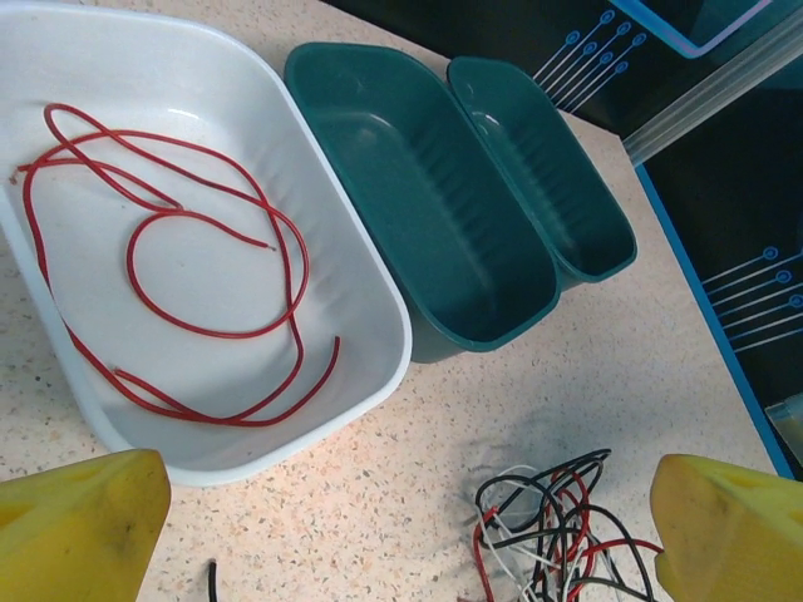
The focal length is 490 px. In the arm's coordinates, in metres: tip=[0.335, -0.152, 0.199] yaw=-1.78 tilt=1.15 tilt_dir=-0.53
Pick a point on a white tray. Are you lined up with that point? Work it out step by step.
White tray: at (389, 301)
Spot straight below the gripper: (178, 553)
Error right in the picture ≈ 0.070 m
Error up in the picture ≈ 0.129 m
Picture right, in the arm's axes = (cos(yaw), sin(yaw)) = (cos(-1.78), sin(-1.78)) = (-0.208, -0.978)
Picture up, in the arm's axes = (-sin(yaw), cos(yaw)) = (0.978, -0.208)
Move = error right × picture right + error up × picture up = 0.070 × (-0.208, -0.978) + 0.129 × (0.978, -0.208) = (0.112, -0.095) m
New position = tip + move = (0.335, -0.152) + (0.112, -0.095) = (0.447, -0.247) m
Length of the move = √(0.112² + (-0.095)²) = 0.147 m
Lined up (within 0.02 m)? 0.147 ≥ 0.02, so no
